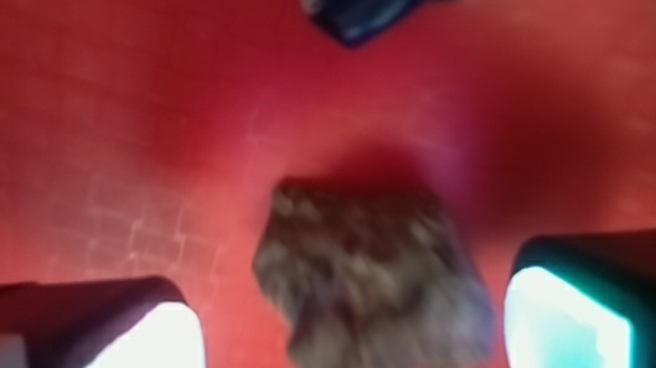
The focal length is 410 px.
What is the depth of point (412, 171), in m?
0.07
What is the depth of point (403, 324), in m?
0.05
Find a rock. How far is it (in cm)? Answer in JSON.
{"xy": [375, 285], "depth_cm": 5.1}
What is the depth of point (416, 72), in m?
0.06
